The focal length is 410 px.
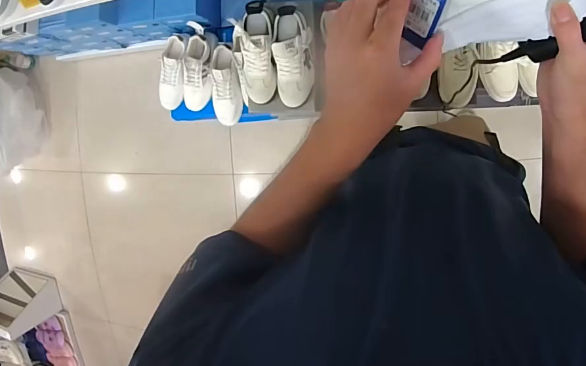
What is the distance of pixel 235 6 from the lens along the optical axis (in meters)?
1.309

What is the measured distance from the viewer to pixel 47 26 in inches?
43.06

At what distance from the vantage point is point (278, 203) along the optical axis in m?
0.405

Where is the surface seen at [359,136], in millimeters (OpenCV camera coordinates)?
(57, -40, 344)

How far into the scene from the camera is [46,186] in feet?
6.020

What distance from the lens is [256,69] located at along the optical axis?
99.8cm

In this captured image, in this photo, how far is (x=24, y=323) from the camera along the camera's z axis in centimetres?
179.8

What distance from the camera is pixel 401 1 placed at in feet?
1.008

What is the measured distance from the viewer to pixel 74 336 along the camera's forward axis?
1994mm

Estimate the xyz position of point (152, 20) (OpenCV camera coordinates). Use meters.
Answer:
(-0.463, -0.503, 1.168)

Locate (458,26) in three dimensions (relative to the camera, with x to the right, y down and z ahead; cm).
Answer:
(15.1, -13.9, 32.4)

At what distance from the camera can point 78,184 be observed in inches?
69.75
